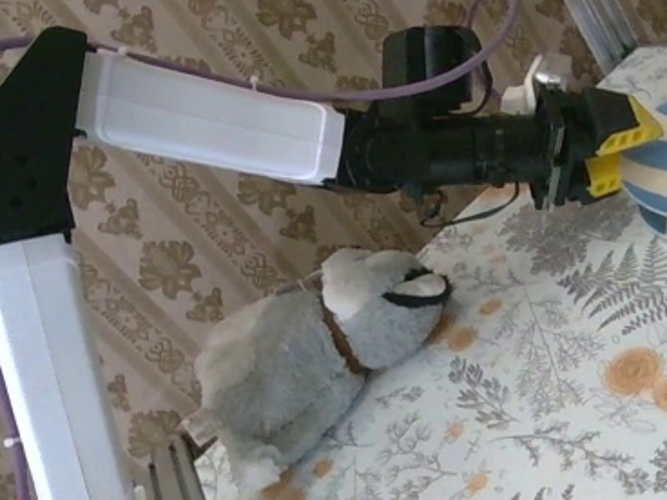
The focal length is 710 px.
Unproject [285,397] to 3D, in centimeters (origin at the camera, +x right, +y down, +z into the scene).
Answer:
(-4.0, 12.4, 59.8)

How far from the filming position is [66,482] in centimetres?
44.0

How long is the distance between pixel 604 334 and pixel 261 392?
278 mm

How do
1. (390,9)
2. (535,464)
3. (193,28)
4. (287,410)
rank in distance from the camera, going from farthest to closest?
(390,9), (193,28), (287,410), (535,464)

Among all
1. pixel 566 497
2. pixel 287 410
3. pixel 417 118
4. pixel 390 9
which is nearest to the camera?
pixel 566 497

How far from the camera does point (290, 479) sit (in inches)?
24.58

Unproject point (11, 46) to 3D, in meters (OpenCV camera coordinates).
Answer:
(-0.204, -0.130, 0.465)

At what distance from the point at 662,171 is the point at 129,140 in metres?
0.41

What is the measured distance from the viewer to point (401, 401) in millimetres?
607

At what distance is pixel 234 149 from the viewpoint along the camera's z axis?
472 mm

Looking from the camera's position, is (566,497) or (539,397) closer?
(566,497)

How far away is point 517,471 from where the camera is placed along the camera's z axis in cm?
46.5

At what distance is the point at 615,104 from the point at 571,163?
59mm

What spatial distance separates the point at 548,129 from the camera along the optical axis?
540 mm

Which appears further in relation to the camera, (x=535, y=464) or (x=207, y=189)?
(x=207, y=189)

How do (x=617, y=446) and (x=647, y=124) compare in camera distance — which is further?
(x=647, y=124)

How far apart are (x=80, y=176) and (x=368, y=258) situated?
317 mm

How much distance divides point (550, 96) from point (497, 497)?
304 mm

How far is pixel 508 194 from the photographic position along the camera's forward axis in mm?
761

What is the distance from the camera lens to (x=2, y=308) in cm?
41.6

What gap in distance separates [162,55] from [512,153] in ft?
1.28

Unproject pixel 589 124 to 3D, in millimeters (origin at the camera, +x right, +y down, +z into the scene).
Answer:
(200, -98, 540)

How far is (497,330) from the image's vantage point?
23.37 inches
